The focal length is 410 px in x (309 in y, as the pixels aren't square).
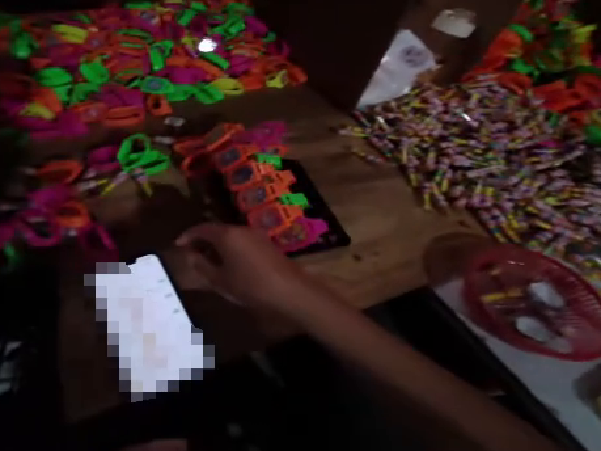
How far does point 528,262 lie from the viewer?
0.567 meters

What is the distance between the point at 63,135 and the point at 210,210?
254mm

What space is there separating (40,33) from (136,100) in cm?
21.8

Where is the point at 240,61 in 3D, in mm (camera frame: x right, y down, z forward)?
(-106, -384, 663)

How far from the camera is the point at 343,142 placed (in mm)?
632

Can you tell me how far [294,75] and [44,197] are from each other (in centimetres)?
49.0

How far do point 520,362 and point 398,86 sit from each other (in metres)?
0.487

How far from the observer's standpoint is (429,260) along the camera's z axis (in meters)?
0.534

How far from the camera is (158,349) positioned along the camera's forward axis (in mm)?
390

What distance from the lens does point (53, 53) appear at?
1.726ft

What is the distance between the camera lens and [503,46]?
0.686 metres

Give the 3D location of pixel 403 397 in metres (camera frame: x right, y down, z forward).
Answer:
(0.061, 0.135, 0.323)

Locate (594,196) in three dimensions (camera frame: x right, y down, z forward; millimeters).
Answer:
(413, -64, 646)

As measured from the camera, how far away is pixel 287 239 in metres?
0.406

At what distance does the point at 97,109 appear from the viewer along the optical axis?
53.3 cm

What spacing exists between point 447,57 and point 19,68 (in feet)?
2.397

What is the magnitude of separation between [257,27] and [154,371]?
722 mm

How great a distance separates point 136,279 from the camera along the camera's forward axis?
42.0 cm
